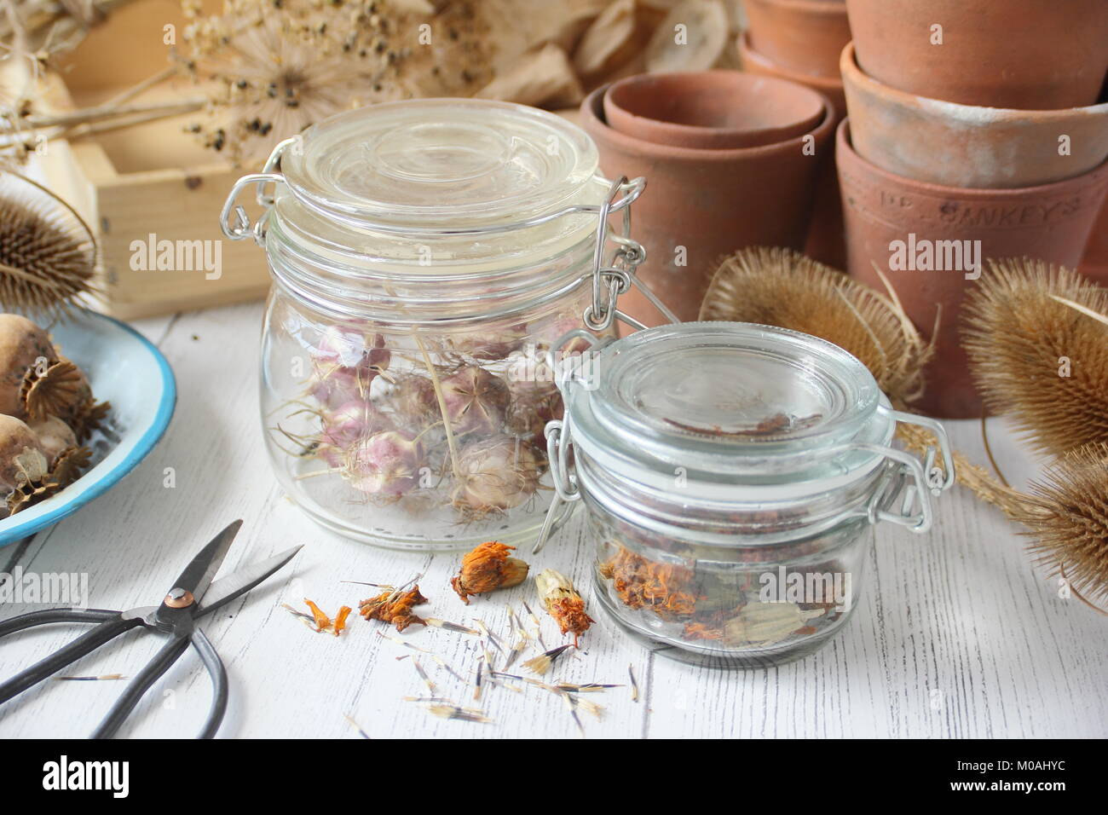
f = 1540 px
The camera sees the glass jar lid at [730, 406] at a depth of 42 centimeters.
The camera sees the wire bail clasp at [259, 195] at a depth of 49 centimeters.
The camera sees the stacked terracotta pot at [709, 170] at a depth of 53 centimeters.
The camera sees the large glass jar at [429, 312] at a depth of 45 centimeters.
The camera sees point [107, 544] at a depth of 48 centimeters.
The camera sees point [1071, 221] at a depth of 51 centimeters.
